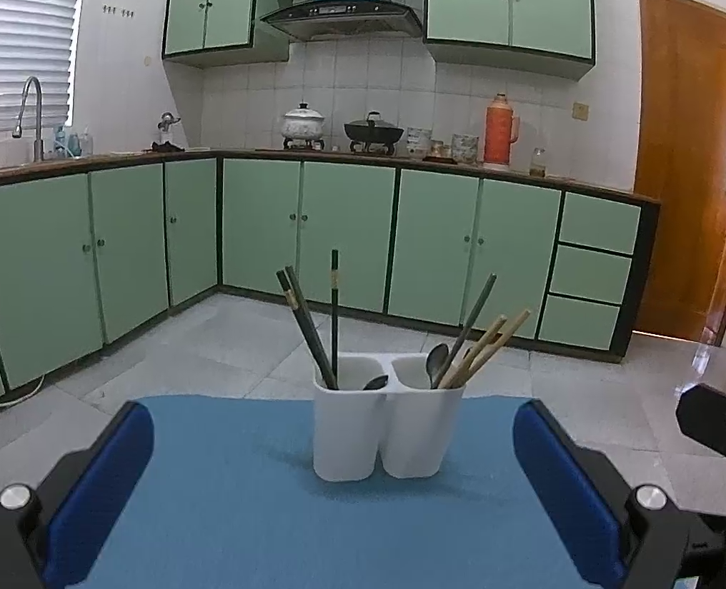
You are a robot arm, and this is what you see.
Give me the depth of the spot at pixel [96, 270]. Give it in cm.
~144 centimeters
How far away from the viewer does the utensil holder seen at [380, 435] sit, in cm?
~44 centimeters
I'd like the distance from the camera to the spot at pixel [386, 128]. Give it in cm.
~205 centimeters
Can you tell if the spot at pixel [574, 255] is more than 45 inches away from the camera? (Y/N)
Y
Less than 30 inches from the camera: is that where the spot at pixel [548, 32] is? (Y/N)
N
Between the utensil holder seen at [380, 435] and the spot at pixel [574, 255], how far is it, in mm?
~1646 millimeters
